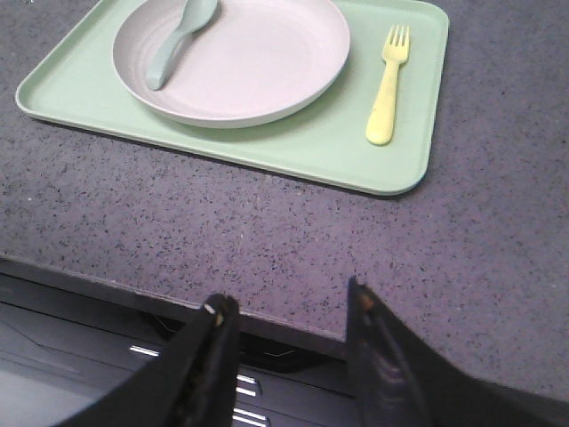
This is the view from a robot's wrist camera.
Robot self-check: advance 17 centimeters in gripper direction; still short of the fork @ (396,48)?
yep

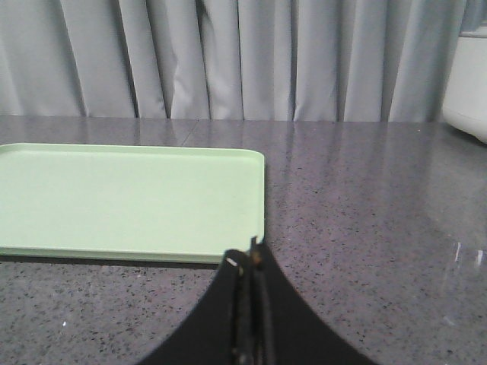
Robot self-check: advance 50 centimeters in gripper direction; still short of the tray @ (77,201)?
nope

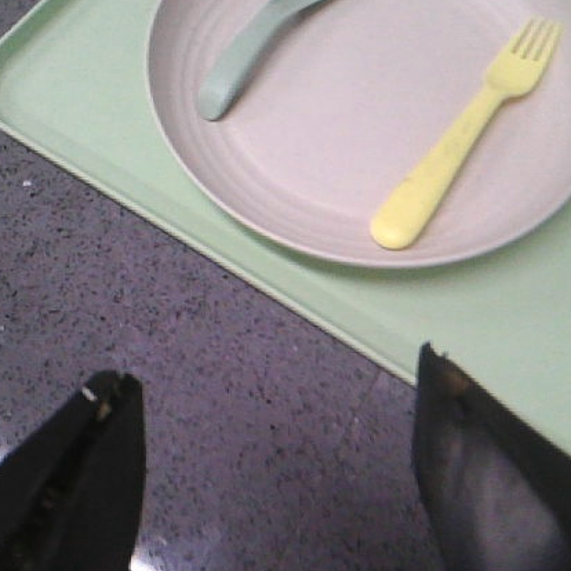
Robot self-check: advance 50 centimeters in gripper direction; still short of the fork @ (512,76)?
nope

